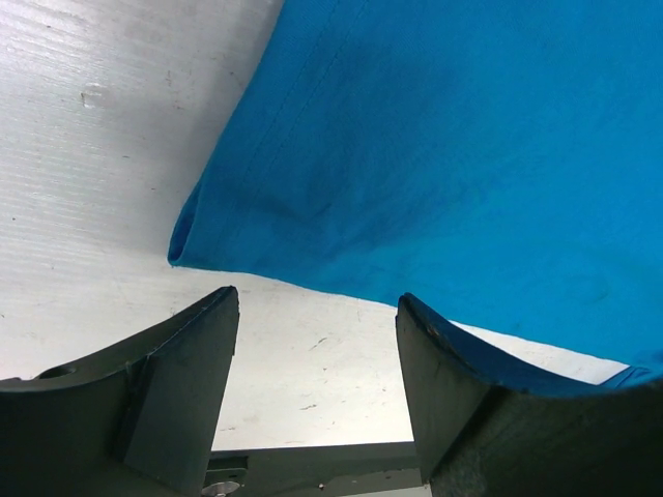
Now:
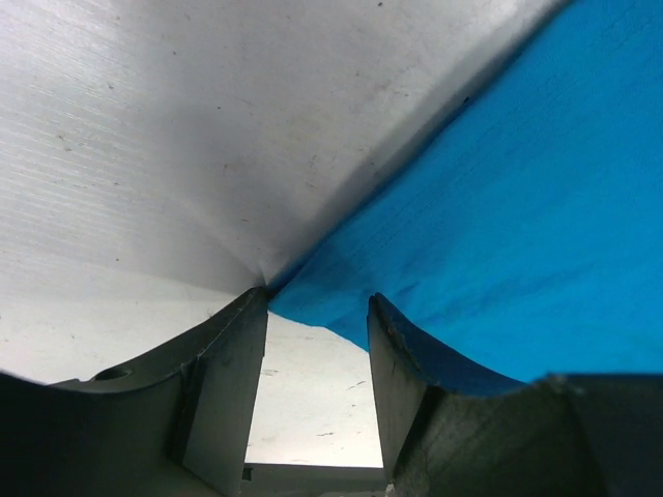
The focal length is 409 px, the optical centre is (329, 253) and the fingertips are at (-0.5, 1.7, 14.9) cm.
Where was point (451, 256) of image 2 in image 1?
[354, 168]
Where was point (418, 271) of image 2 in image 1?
[324, 190]
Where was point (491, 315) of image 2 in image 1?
[423, 235]
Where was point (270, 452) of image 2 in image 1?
[260, 435]
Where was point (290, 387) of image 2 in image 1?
[248, 354]
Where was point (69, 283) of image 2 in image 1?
out of view
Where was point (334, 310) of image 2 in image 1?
[250, 248]
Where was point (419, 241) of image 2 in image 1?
[312, 155]
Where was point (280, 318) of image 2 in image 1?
[195, 270]
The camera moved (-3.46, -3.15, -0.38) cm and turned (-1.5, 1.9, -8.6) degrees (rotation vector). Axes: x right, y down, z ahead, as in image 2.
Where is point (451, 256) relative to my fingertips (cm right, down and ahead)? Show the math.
Match in image 1: (354, 168)
Lens distortion: small
Without the rotation = (354, 168) rotated by (1.5, -1.9, 8.6) degrees = (354, 161)
Shift in x = 354 − 451 = -97 px
Pixels from centre = 354 − 329 = 25 px
Depth = (focal length × move right − pixels from centre × move ahead) / shift = (409 × (-3.46) − 25 × (-0.38)) / (-97) = (-1415.14 − (-9.5)) / (-97) = -1405.64 / (-97) = 14.5 cm
Right of the camera = (x − centre x) × depth / focal length = (451 − 329) × 14.5 / 409 = 4.3 cm
Down from the camera = (y − centre y) × depth / focal length = (256 − 253) × 14.5 / 409 = 0.1 cm
From the fingertips = (right, down, depth) − fingertips = (4.3, 0.1, 14.5) − (-0.5, 1.7, 14.9) = (4.8, -1.6, -0.4) cm
Would the fingertips close on that exact spot? maybe
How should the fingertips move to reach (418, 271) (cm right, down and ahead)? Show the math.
Match in image 1: (324, 190)
Lens distortion: small
Without the rotation = (324, 190) rotated by (1.5, -1.9, 8.6) degrees = (321, 178)
Shift in x = 321 − 418 = -97 px
Pixels from centre = 321 − 329 = -8 px
Depth = (focal length × move right − pixels from centre × move ahead) / shift = (409 × (-3.46) − (-8) × (-0.38)) / (-97) = (-1415.14 − 3.04) / (-97) = -1418.18 / (-97) = 14.6 cm
Right of the camera = (x − centre x) × depth / focal length = (418 − 329) × 14.6 / 409 = 3.2 cm
Down from the camera = (y − centre y) × depth / focal length = (271 − 253) × 14.6 / 409 = 0.6 cm
From the fingertips = (right, down, depth) − fingertips = (3.2, 0.6, 14.6) − (-0.5, 1.7, 14.9) = (3.7, -1.1, -0.3) cm
Would the fingertips close on that exact spot? maybe
